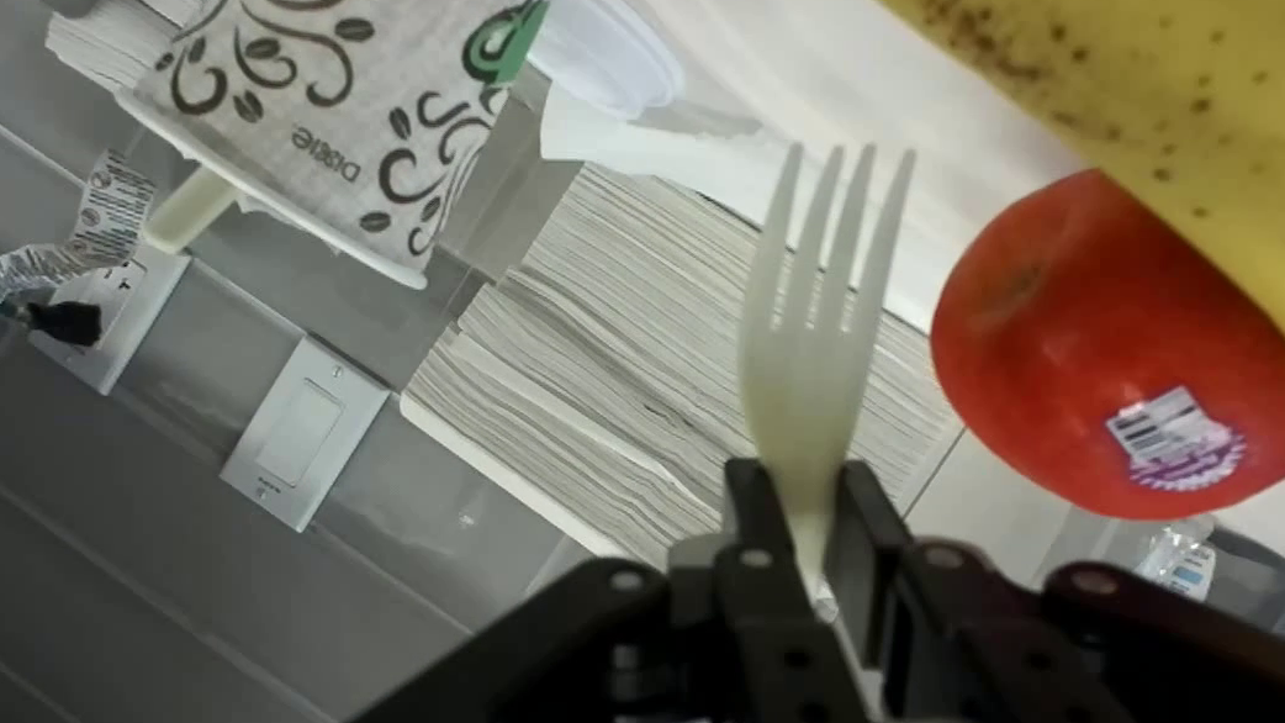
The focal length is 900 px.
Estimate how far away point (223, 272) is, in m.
0.62
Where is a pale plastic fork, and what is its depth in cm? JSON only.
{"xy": [812, 341], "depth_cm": 16.7}
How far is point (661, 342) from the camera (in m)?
0.48
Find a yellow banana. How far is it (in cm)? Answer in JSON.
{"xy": [1219, 130], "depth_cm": 11.8}
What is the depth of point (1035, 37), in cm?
12.2
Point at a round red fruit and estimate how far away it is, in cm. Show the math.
Pixel: (1120, 353)
Opposite edges: (971, 245), (1258, 493)
Apparent span = sqrt((1258 - 971)^2 + (493 - 245)^2) = 379 px
Actual span: about 7.5 cm
Distance = focal length * actual span / apparent span = 900 * 7.5 / 379 = 17.8 cm
